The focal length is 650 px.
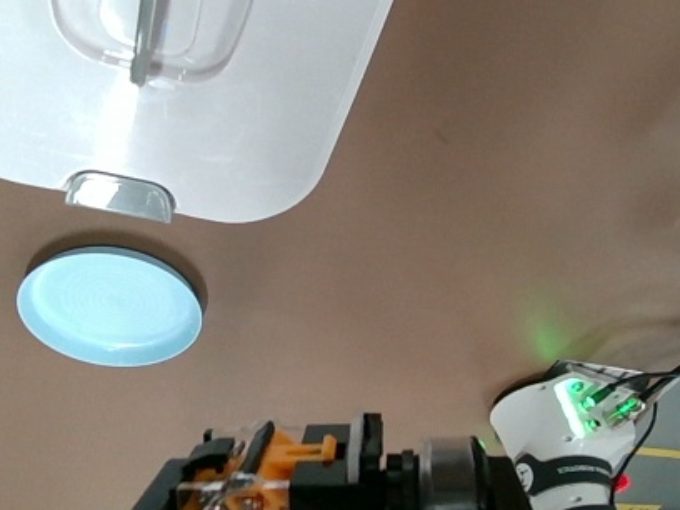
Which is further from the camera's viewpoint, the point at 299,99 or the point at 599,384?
the point at 599,384

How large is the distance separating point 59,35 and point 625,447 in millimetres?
822

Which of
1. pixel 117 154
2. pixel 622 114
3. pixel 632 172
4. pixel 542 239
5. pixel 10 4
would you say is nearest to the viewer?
pixel 10 4

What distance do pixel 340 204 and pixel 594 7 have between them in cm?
28.7

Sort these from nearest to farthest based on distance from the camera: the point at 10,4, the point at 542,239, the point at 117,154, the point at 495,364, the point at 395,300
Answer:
the point at 10,4 → the point at 117,154 → the point at 542,239 → the point at 395,300 → the point at 495,364

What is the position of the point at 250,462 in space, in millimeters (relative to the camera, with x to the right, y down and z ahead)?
(-19, 44, 139)

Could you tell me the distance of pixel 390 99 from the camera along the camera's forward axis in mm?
560

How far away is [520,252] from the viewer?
27.89 inches

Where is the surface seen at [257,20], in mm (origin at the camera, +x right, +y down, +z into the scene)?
(-44, -126, 347)

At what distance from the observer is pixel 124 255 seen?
0.66 metres

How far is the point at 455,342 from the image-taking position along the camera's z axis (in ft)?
2.68

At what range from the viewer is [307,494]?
130mm

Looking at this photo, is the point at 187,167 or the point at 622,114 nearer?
the point at 187,167

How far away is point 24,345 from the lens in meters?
0.76

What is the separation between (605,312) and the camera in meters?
0.80

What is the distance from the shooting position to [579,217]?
67.6 centimetres

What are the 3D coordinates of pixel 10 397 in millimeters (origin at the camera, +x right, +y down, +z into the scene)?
(-413, 179, 835)

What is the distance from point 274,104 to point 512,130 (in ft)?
0.95

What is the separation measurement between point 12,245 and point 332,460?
1.990 ft

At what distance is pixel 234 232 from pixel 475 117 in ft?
0.87

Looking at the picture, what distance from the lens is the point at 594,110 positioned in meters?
0.58

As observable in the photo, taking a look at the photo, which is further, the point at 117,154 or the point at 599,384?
the point at 599,384

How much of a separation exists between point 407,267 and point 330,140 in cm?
33.0
